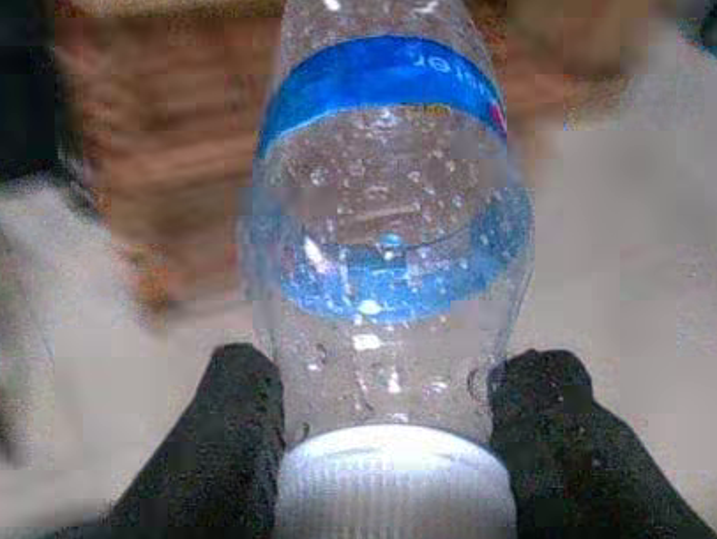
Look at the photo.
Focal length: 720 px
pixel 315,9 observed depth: 133 mm.
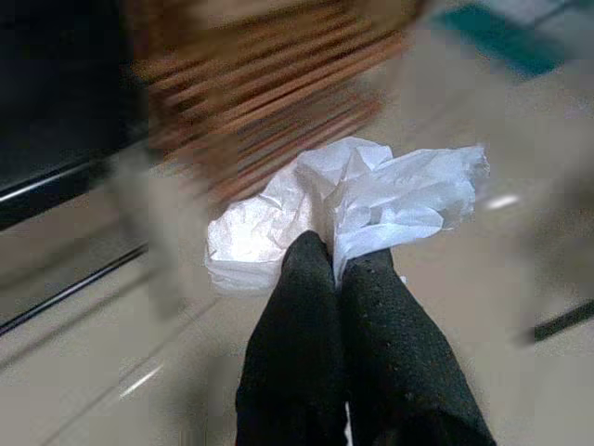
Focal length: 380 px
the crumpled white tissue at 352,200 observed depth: 88 mm.
